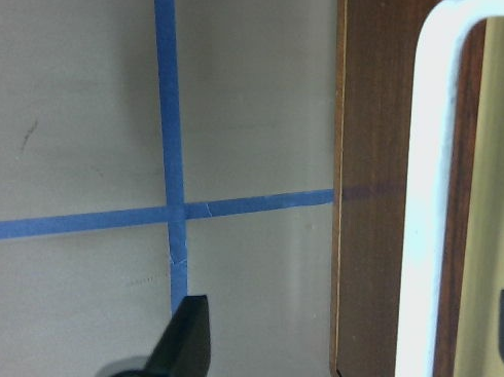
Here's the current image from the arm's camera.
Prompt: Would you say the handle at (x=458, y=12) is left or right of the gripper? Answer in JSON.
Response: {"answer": "right"}

